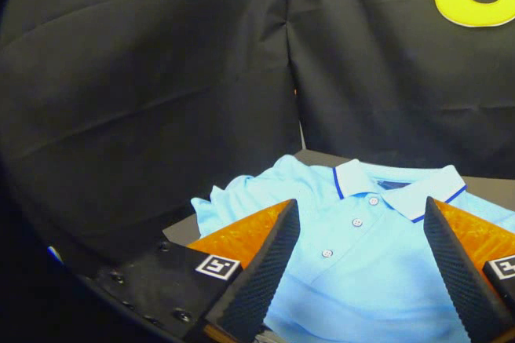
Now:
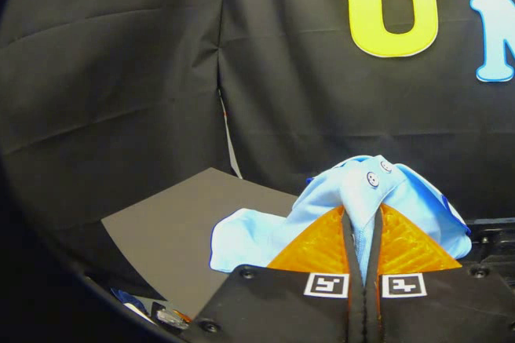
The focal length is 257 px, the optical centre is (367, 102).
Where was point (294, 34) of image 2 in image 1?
[373, 4]
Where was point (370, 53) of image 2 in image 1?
[457, 23]
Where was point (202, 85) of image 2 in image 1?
[271, 61]
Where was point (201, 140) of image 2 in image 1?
[270, 121]
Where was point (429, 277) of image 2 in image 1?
on the gripper
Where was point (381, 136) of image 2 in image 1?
[471, 110]
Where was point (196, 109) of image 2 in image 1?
[265, 87]
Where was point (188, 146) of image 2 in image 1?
[255, 128]
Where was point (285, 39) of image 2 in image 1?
[364, 10]
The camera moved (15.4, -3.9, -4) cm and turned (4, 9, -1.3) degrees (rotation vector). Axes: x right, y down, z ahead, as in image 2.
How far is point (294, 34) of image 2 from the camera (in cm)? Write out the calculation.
Same point in image 1: (373, 4)
Lens distortion: too large to triangulate
Estimated depth ~ 81.3 cm
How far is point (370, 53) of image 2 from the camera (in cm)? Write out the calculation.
Same point in image 1: (457, 23)
Lens distortion: too large to triangulate
Estimated depth ~ 80.4 cm
